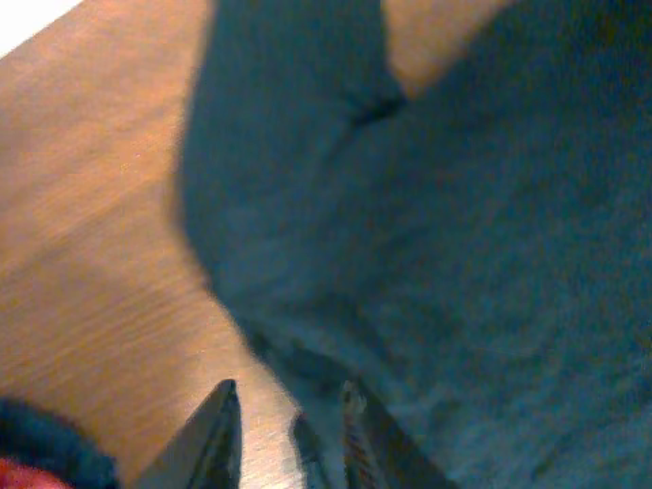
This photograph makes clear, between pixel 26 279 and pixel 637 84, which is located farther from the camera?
pixel 26 279

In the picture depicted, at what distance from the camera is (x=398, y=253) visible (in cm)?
31.3

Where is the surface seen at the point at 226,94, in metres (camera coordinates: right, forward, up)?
(-0.073, 0.315, 0.109)

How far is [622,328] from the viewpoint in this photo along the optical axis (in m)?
0.308

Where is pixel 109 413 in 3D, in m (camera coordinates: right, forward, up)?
(-0.169, 0.330, -0.132)

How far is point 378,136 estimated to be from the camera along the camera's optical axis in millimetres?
311

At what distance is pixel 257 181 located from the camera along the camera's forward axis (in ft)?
1.040

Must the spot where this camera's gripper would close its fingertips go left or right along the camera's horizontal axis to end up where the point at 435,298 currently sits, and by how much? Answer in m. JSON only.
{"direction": "right", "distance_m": 0.083}

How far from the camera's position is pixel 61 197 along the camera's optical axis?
1.066ft

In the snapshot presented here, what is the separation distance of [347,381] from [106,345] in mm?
185

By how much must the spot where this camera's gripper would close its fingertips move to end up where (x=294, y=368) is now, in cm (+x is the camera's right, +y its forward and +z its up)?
(-1.6, 22.6, -5.7)

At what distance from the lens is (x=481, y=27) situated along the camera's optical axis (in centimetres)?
30.5

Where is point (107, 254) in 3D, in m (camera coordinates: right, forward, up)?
(-0.166, 0.325, -0.008)

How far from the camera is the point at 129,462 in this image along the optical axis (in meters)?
0.331

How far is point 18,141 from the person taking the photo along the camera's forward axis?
0.325 meters

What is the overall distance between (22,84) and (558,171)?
0.397 m

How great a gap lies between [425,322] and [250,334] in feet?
0.412

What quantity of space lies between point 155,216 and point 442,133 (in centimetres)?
21.4

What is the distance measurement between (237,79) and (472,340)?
0.813 ft

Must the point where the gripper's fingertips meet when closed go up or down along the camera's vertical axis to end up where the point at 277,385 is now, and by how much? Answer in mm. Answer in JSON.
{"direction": "down", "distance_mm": 70}

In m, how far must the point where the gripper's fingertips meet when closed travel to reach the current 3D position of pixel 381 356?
0.229

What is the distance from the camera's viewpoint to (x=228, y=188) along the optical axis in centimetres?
31.8

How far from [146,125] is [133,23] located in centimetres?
7.6

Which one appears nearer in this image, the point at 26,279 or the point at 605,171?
the point at 605,171
